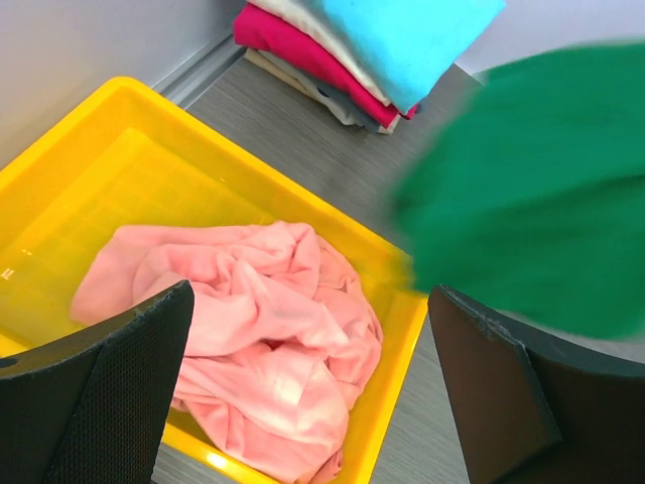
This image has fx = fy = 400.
[request] I need to know: is the pink t-shirt seen at (253, 334) nearer the camera than pixel (136, 161) is? Return a boolean.
[reply] True
[request] pixel (190, 345) or pixel (537, 337) nearer to camera
Tell me briefly.
[reply] Pixel (537, 337), it seems.
[request] In this picture, how far from the camera is pixel (419, 467), in centimeters? Tell me briefly.
[reply] That's 39.2 centimeters.
[request] What distance is there between pixel (419, 467) and the pink t-shirt seen at (253, 334), in centimeters? Tell me briefly.
[reply] About 23.9 centimeters.
[request] What's the range from the camera to pixel (239, 56), in centimeters? Tell me briefly.
[reply] Its depth is about 50.1 centimeters.
[request] Depth of pixel (12, 131) from the viewer, in centimeters? Tell me briefly.
[reply] Around 33.7 centimeters.
